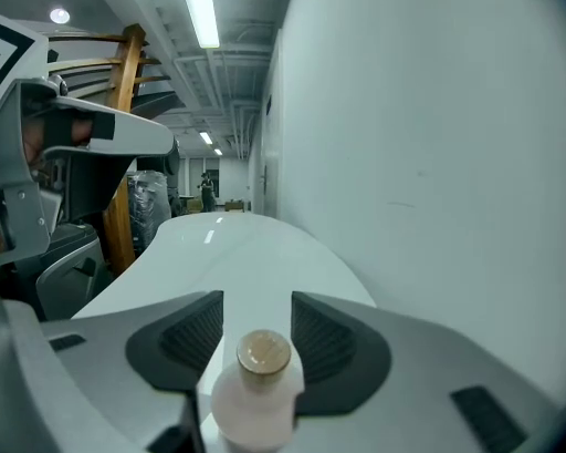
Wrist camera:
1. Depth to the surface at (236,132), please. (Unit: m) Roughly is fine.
2.67m.
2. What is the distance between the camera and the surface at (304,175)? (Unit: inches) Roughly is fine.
26in.
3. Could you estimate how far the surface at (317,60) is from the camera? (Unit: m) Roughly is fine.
0.42m.
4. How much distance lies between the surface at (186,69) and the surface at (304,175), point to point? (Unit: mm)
2102mm.
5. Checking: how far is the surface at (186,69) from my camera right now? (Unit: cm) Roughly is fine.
126cm.
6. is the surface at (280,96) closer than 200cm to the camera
Yes.
